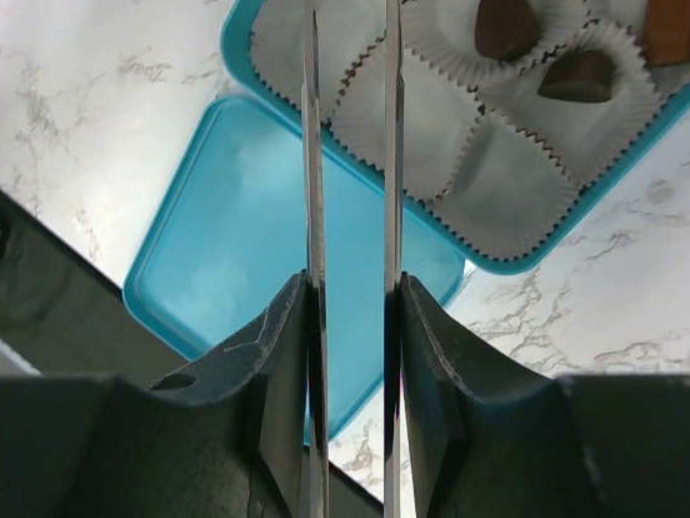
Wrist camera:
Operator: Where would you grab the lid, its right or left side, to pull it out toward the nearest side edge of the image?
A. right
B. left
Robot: B
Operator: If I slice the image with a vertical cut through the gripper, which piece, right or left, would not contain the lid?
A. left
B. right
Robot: B
